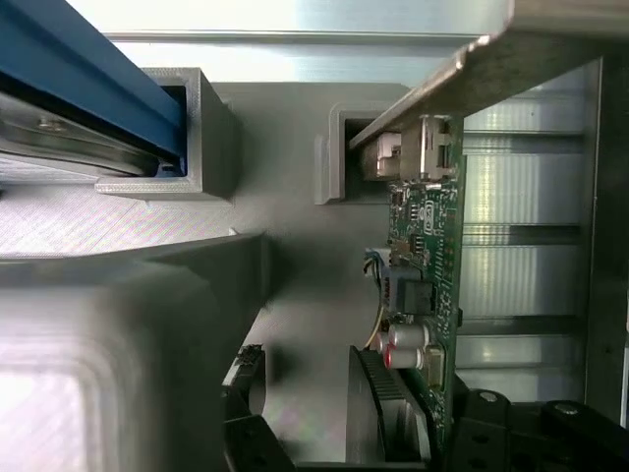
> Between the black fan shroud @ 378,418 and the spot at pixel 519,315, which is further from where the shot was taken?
the spot at pixel 519,315
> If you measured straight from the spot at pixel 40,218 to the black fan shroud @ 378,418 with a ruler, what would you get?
~15.1 centimeters
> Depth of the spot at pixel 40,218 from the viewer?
~15.6 centimeters
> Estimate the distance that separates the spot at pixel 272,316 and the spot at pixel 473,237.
~9.2 centimeters
